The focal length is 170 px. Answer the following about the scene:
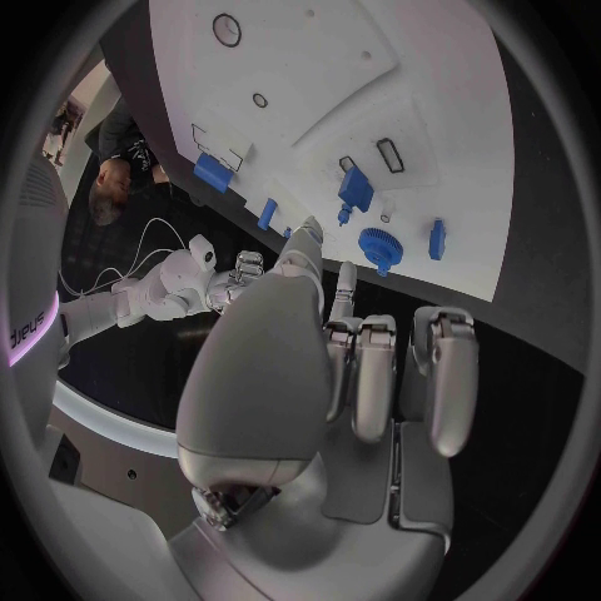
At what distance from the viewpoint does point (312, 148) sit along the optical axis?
0.128 metres

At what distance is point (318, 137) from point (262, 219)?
14.0cm

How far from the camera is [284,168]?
0.177m

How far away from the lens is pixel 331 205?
0.203 metres

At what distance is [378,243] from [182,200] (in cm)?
117.6

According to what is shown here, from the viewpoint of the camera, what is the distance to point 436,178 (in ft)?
0.266

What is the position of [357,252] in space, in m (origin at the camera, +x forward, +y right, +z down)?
(0.291, 0.100, -0.070)

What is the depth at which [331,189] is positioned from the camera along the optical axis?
16.0cm

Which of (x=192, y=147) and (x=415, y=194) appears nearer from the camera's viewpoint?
(x=415, y=194)

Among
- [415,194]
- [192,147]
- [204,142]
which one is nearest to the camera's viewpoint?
[415,194]

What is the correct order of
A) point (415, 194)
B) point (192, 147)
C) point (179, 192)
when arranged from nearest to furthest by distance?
1. point (415, 194)
2. point (192, 147)
3. point (179, 192)

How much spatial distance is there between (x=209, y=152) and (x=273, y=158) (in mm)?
96

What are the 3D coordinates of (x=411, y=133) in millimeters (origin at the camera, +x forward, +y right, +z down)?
(67, 63, -77)

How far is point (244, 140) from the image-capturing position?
0.150m

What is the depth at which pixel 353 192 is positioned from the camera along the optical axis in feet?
0.392

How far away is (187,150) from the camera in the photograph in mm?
216

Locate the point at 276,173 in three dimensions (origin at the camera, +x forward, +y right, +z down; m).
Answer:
(0.193, -0.033, -0.130)

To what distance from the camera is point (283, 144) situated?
0.129m

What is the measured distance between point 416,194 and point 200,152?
0.303 m

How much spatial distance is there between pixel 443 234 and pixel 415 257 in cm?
7.0

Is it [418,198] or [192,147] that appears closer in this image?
[418,198]

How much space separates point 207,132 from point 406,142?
7.20 inches
